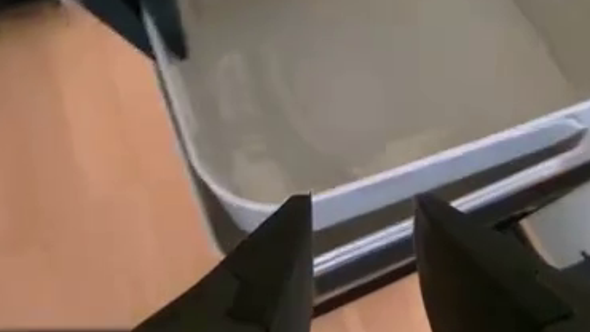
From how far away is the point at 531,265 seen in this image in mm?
71

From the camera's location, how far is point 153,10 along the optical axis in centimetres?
17.8

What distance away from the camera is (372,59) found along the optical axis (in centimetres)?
29.0

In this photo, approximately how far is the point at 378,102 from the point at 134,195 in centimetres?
29.2

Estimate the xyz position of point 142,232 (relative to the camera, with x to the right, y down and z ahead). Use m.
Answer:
(-0.138, 0.059, 0.477)

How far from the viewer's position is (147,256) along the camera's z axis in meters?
0.469

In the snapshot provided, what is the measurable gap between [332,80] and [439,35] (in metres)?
0.071

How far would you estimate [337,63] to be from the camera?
0.287 m

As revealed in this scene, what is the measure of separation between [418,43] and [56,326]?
36.8cm

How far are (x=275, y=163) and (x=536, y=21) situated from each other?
0.177 meters

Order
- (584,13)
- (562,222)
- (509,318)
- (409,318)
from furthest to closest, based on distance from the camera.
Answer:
(562,222) → (409,318) → (584,13) → (509,318)

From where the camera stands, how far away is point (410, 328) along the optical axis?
1.510ft

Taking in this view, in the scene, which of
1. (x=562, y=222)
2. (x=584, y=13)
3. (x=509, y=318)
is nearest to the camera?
(x=509, y=318)

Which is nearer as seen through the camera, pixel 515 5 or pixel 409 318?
pixel 515 5

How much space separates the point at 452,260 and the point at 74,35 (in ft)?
1.844

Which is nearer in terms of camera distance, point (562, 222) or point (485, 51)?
point (485, 51)

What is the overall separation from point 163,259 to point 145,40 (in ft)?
1.039

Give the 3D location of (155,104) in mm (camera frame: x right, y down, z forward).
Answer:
(-142, -63, 527)

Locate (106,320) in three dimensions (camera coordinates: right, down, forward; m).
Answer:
(-0.158, 0.128, 0.446)

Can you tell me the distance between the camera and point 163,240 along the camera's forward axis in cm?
47.4

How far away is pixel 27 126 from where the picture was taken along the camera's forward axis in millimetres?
510

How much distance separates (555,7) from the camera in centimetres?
27.9

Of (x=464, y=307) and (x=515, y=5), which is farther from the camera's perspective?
(x=515, y=5)
